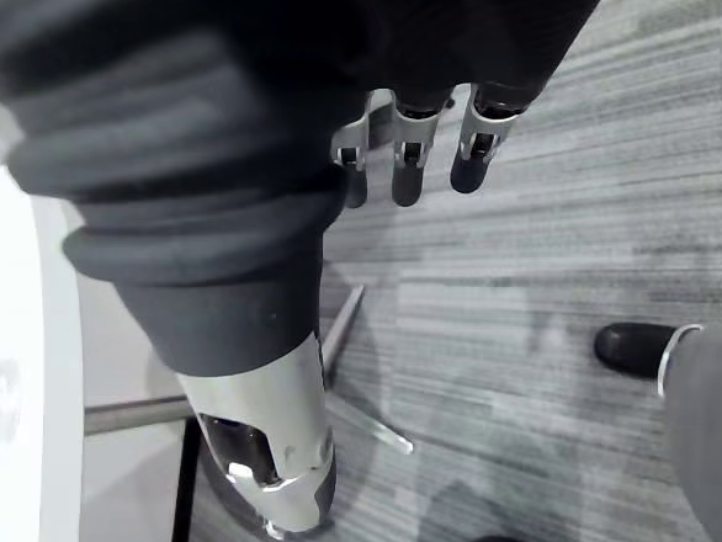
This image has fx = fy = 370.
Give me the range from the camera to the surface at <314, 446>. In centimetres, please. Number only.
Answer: 7.4
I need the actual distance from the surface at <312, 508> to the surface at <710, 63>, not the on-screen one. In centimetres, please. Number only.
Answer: 73.1
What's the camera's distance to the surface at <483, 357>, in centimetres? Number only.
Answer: 62.5
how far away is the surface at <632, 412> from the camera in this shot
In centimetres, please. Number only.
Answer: 50.2
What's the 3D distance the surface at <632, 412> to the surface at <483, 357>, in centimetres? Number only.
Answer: 20.6
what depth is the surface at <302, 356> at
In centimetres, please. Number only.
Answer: 6.6
